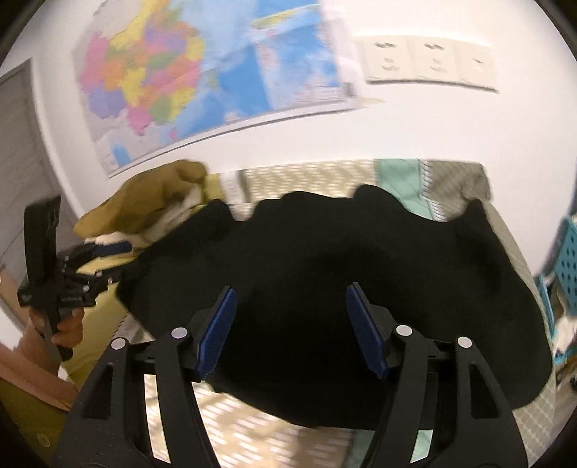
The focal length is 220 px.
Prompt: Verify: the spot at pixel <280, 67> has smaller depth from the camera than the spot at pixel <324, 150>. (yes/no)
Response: yes

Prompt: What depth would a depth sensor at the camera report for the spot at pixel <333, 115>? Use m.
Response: ~0.342 meters

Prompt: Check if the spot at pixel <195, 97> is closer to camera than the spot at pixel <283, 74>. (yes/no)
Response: no

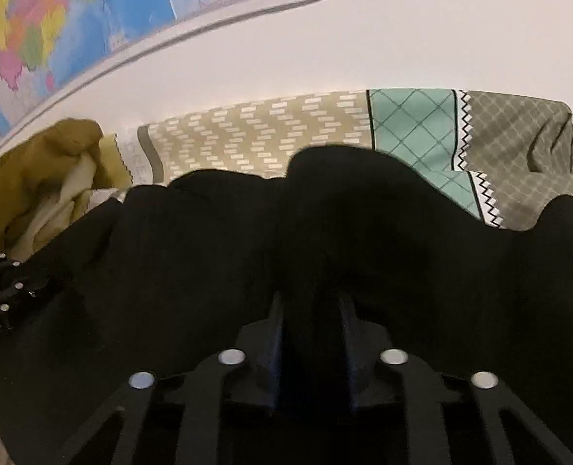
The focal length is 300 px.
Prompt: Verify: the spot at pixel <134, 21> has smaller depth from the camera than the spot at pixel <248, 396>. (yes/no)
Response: no

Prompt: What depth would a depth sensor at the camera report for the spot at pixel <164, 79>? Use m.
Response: ~0.294 meters

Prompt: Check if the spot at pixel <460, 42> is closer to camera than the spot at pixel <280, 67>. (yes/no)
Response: yes

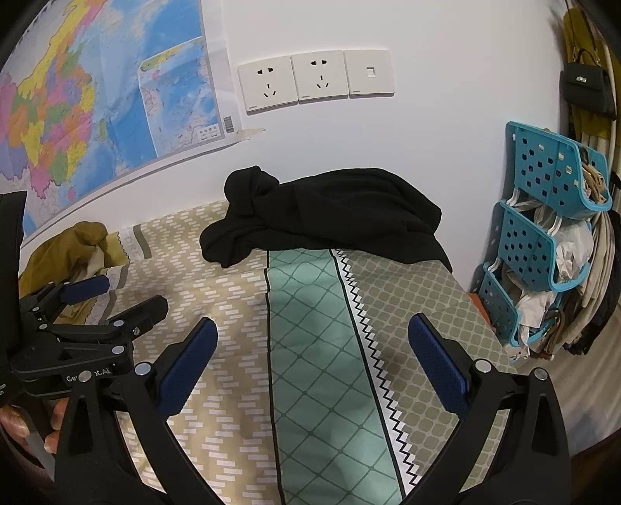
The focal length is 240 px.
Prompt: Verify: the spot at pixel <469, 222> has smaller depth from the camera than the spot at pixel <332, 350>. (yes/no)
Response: no

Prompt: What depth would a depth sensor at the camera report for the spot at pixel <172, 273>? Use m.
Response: ~0.338 meters

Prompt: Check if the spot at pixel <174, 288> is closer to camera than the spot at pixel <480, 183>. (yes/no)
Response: yes

